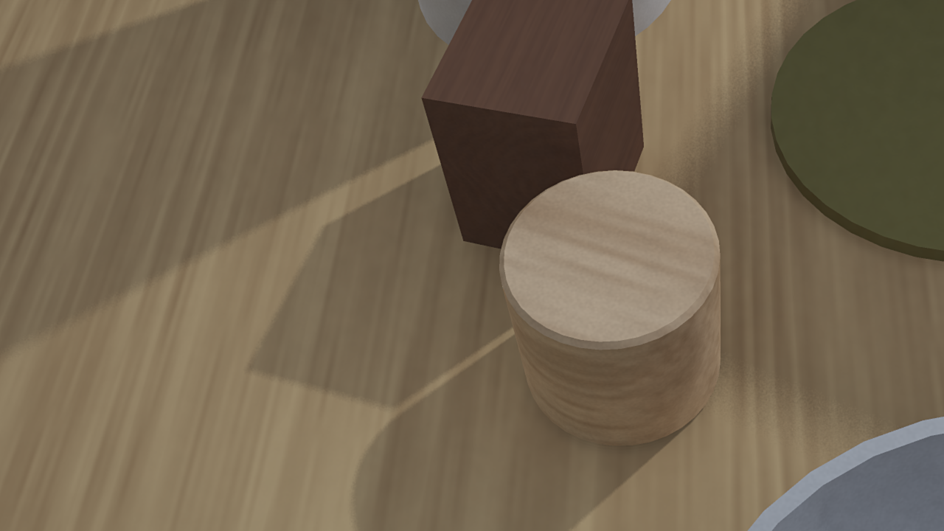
Input: Estimate how far from the lens the block at <532, 104> is. I need it in inches.
Output: 9.6 inches
Input: Estimate how far from the lens the cylinder at <615, 305> is. I need it in inches.
Output: 8.8 inches
Input: Estimate how far from the lens the point at <119, 530> is. I need it in inches.
Output: 10.3 inches
